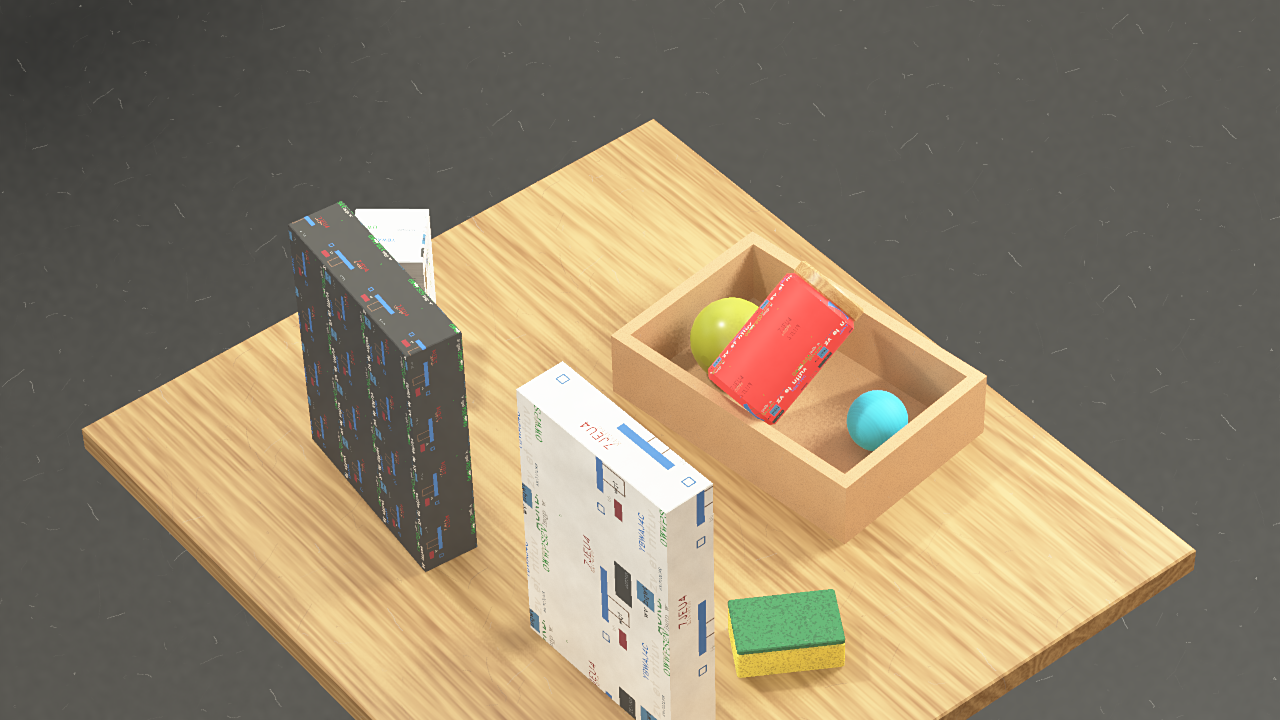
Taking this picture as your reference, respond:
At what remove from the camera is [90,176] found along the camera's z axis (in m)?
5.035

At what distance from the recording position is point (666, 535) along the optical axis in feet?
10.704

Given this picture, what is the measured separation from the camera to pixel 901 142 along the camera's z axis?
5.049 meters

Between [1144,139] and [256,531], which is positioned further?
[1144,139]

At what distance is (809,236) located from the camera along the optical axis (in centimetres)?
492.4

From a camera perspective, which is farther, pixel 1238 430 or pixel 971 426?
pixel 1238 430

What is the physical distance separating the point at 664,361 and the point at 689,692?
0.405 m

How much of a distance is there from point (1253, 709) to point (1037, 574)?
0.836 m

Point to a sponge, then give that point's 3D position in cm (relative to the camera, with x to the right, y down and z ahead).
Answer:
(786, 633), at (13.2, 24.6, 350.6)

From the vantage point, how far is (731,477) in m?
3.699

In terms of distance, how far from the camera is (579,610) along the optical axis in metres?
3.467

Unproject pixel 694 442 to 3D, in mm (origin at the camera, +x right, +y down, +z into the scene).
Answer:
(52, 79, 3728)

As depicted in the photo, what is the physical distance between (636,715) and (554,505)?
216mm

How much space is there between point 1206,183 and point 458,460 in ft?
5.623

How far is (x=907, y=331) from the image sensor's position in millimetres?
3728

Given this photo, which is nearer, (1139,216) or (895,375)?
(895,375)

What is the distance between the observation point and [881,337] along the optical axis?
375.0 centimetres

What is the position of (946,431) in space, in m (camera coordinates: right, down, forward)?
(0.289, 0.067, 3.676)
